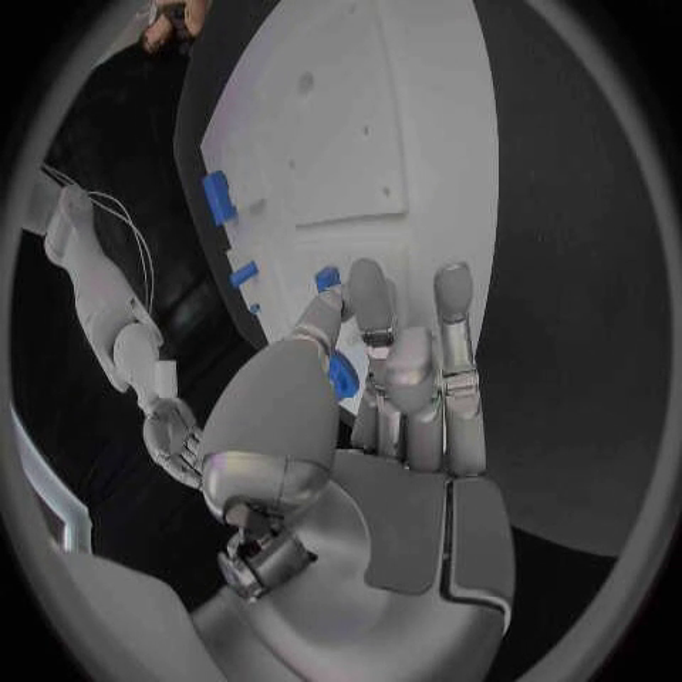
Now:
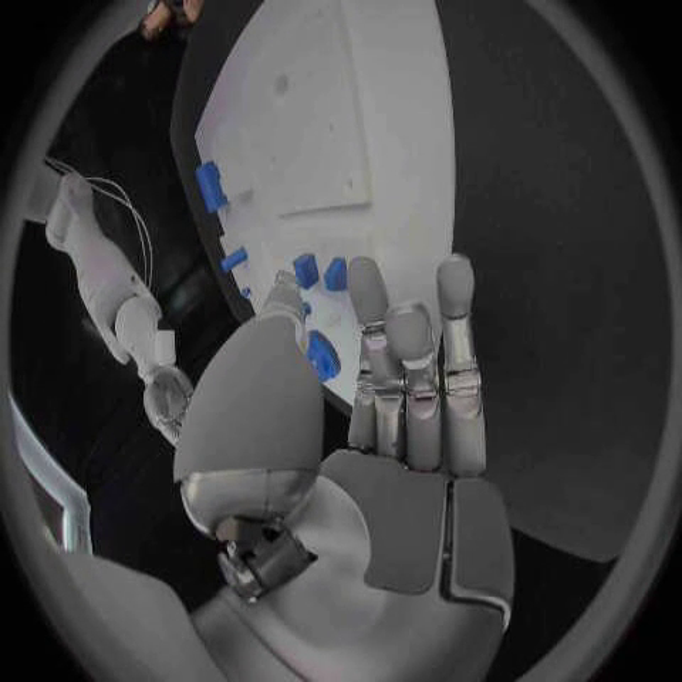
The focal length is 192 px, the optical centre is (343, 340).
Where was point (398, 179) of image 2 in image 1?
[439, 188]
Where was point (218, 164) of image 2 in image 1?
[226, 173]
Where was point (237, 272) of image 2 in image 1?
[246, 287]
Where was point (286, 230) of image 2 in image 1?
[304, 242]
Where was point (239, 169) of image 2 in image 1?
[251, 178]
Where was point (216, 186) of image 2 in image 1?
[224, 198]
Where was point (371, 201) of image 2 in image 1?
[407, 209]
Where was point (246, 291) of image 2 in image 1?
[255, 308]
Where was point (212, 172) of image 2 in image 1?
[220, 183]
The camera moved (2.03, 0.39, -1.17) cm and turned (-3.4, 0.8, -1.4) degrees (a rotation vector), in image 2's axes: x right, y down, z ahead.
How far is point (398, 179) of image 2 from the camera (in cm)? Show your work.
In image 1: (439, 188)
Lens distortion: too large to triangulate
Estimated depth ≈ 9.0 cm
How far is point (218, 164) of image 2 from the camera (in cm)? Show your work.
In image 1: (226, 173)
Lens distortion: too large to triangulate
Estimated depth ≈ 18.7 cm
